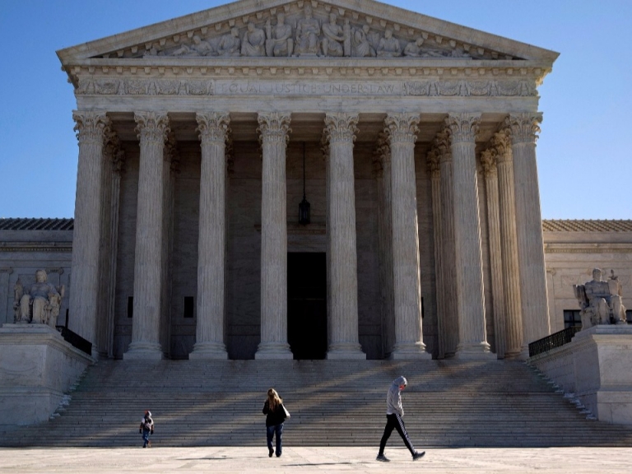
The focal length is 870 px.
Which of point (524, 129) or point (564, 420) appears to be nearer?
point (564, 420)

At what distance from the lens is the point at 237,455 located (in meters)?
19.2

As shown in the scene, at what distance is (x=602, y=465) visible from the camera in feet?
49.3

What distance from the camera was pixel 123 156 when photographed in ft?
138

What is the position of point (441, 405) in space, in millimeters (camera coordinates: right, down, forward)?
(4169, 5601, 29142)

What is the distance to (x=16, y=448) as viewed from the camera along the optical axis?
2393 centimetres

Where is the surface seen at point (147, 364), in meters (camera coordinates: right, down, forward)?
(-6.63, 5.04, 33.98)

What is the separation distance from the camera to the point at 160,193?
37.8 meters

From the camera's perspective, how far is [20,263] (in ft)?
143

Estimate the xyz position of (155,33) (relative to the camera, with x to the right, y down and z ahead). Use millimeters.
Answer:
(-7101, -8994, 38091)

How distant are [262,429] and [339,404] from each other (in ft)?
11.7

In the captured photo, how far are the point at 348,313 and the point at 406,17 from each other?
529 inches

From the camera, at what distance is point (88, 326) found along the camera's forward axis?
35.9m

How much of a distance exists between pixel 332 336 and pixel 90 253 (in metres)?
10.8

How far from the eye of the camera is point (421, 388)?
1239 inches

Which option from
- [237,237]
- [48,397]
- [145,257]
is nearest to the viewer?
[48,397]

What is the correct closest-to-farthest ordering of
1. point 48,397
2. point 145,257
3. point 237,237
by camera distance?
point 48,397, point 145,257, point 237,237

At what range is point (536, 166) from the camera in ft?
126

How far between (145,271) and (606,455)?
22.3 metres

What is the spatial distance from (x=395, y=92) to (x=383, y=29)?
3098 millimetres

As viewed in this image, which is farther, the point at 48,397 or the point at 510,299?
the point at 510,299

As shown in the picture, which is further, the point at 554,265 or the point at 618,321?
the point at 554,265

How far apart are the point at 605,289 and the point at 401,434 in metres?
15.4
